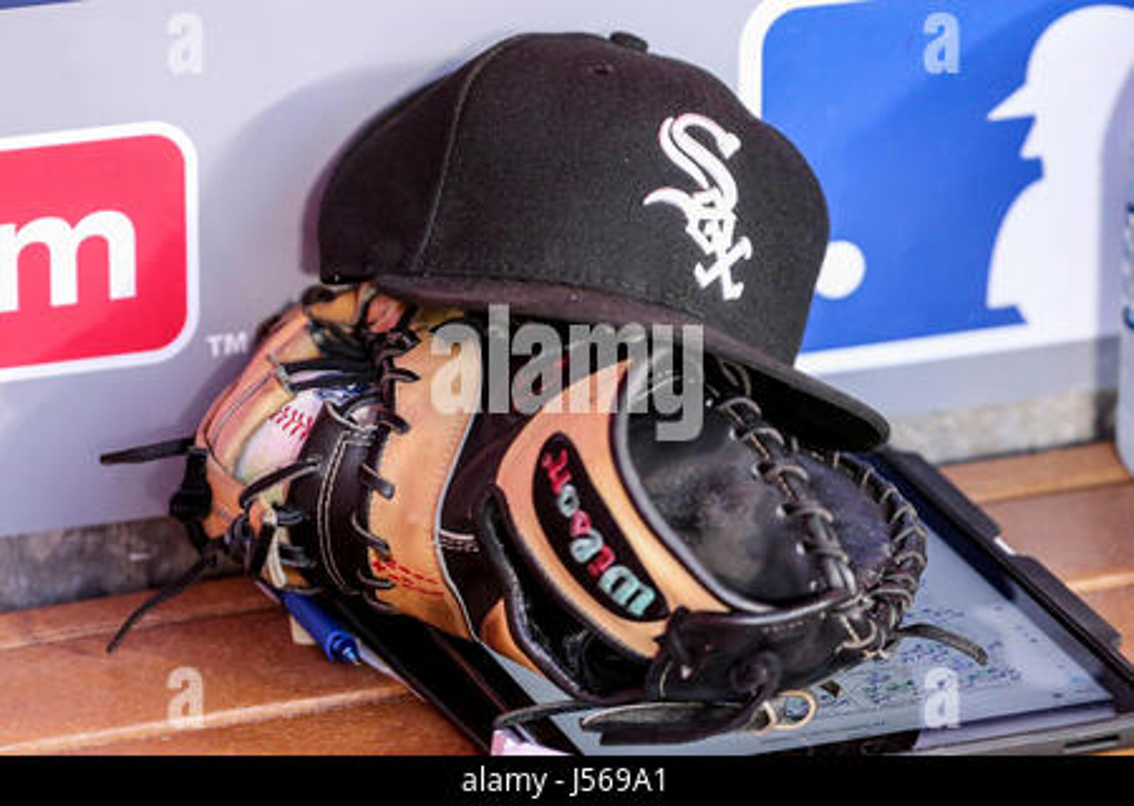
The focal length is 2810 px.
The z-distance from the camera to the cap brim near (590, 306) is one hundred seventeen centimetres.
Seen from the camera, the black baseball cap near (595, 210) lies at a depth of one hundred nineteen centimetres.
The camera sees the blue pen near (321, 628) at a depth of one hundred twenty-six centimetres.
The distance from the camera to the baseball glove near (555, 512) comes out to one hundred thirteen centimetres.
The distance from the camera to the surface at (245, 152) is one hundred twenty-nine centimetres.
